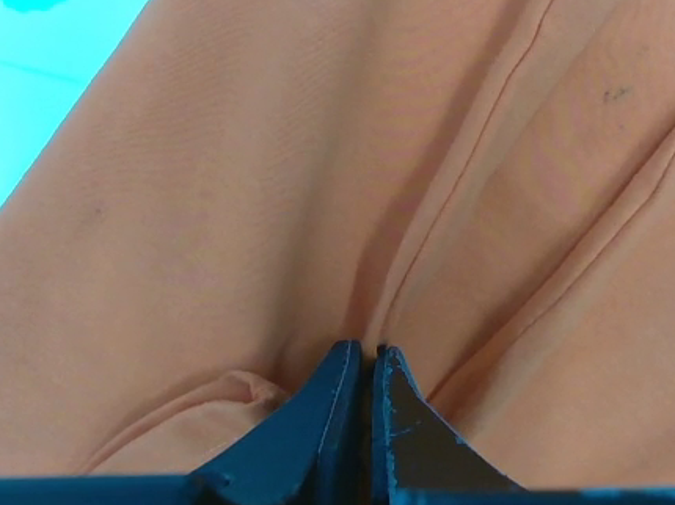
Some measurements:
point (160, 46) camera range: 142 mm
measured depth of point (259, 96): 142 mm
point (606, 444) depth (from camera): 159 mm
point (625, 236) depth (from camera): 143 mm
point (164, 265) distance to camera: 155 mm
depth of point (113, 383): 164 mm
camera range to point (69, 231): 156 mm
